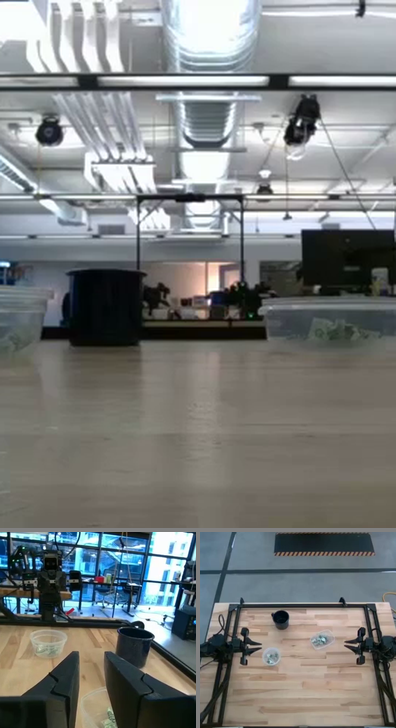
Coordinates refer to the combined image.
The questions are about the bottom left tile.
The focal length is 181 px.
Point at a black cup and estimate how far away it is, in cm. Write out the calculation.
Pixel: (134, 646)
Opposite edges: (117, 640), (148, 651)
Size in pixels = sqrt((148 - 117)**2 + (651 - 640)**2) = 33 px
True size ~ 8.6 cm
Depth = focal length * true size / size in pixels = 181 * 8.6 / 33 = 47.2 cm
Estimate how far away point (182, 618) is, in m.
3.335
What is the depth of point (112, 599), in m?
4.360
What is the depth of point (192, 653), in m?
2.813
